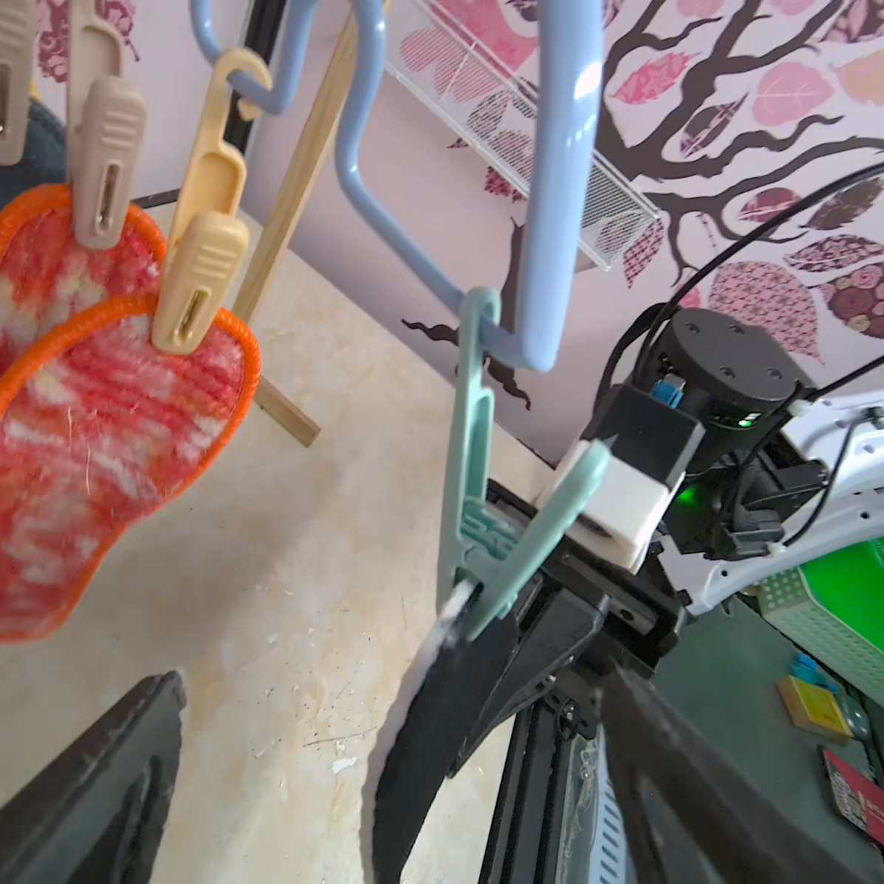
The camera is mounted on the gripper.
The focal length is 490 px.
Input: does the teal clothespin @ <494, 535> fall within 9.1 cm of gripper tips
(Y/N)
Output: Y
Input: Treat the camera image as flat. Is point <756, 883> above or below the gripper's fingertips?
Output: below
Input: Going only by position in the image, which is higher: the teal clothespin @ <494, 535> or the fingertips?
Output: the teal clothespin @ <494, 535>
